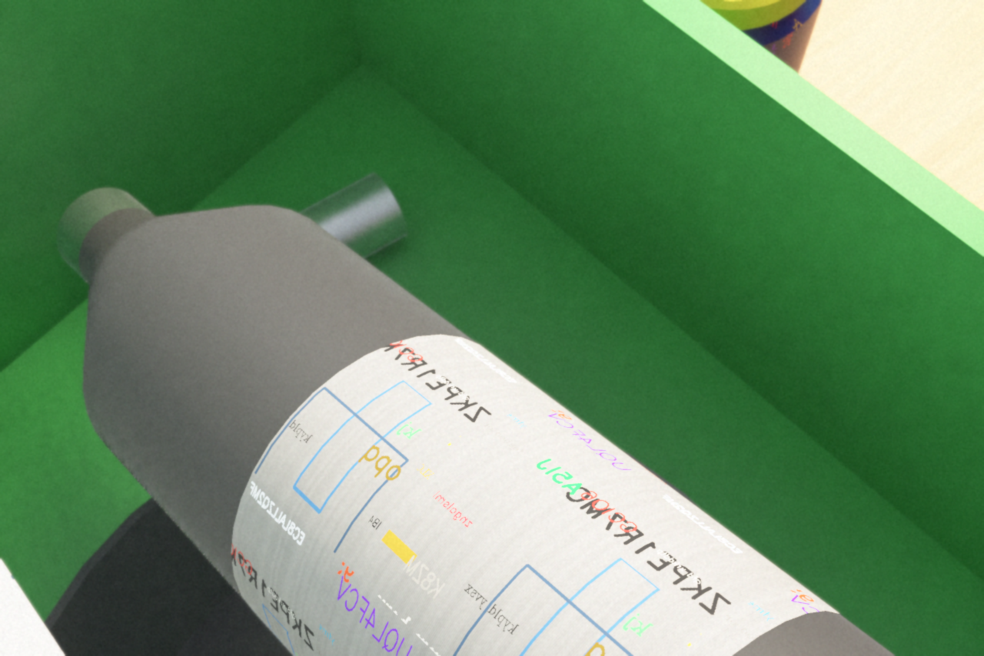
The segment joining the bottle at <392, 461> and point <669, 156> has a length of 17 centimeters.
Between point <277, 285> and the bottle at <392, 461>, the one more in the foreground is the bottle at <392, 461>.
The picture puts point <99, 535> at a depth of 48 centimeters.
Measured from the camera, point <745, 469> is 49 centimeters away.
